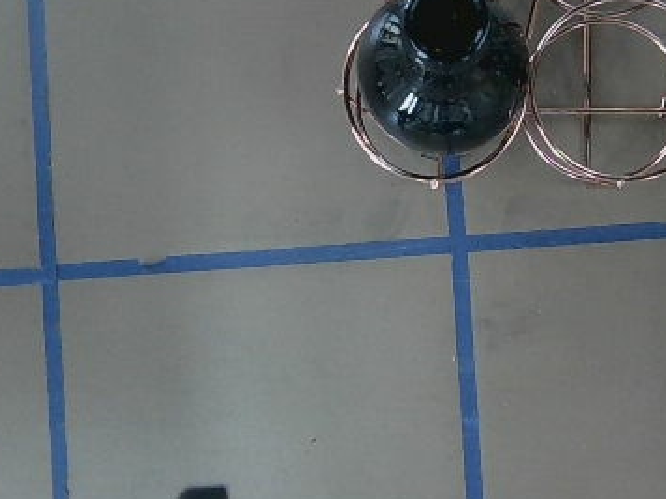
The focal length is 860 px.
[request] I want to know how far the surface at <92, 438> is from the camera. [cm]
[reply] Approximately 54.0 cm
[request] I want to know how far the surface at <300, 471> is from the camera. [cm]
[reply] Approximately 52.3 cm
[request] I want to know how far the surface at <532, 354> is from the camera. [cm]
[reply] Approximately 49.8 cm
